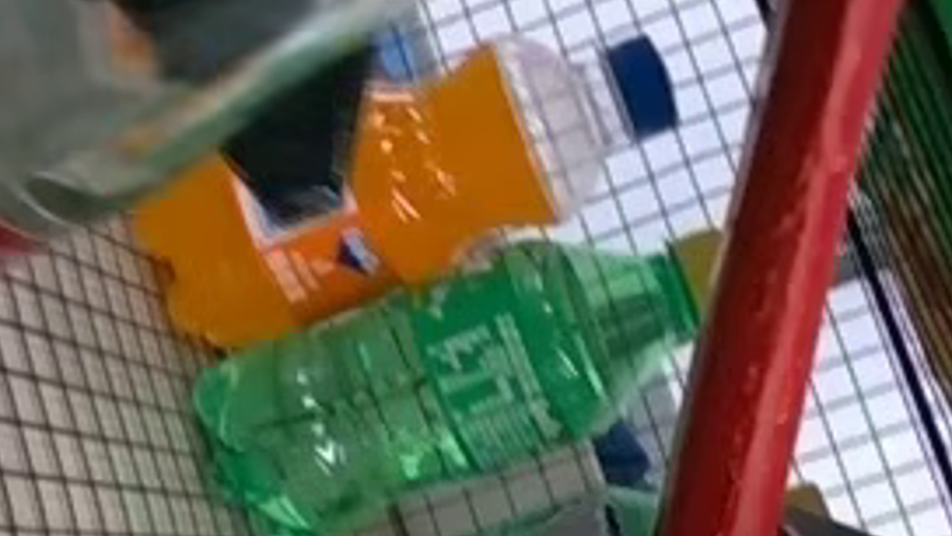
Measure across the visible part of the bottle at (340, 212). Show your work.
True span ≈ 16.6 cm
Endpoints: (167, 291), (661, 68)
Apparent span = sqrt((661 - 167)^2 + (291 - 68)^2) = 542 px
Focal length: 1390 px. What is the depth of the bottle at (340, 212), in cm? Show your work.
Depth = focal length * true span / apparent span = 1390 * 16.6 / 542 = 42.6 cm
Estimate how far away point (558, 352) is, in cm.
39.3
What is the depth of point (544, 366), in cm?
39.1
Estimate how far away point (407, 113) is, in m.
0.410
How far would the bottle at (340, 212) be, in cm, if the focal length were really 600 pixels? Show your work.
Depth = focal length * true span / apparent span = 600 * 16.6 / 542 = 18.4 cm
